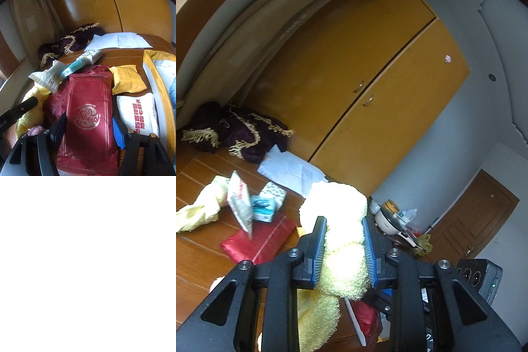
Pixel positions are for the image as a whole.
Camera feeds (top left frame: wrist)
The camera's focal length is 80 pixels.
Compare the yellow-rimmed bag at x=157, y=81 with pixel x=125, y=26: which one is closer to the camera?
I'd say the yellow-rimmed bag at x=157, y=81.

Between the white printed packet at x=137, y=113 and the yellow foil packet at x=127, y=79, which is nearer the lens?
The white printed packet is closest.

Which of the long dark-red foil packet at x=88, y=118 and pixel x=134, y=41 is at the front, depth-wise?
Should be the long dark-red foil packet at x=88, y=118.

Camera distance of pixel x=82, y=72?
That's 18.6 cm.

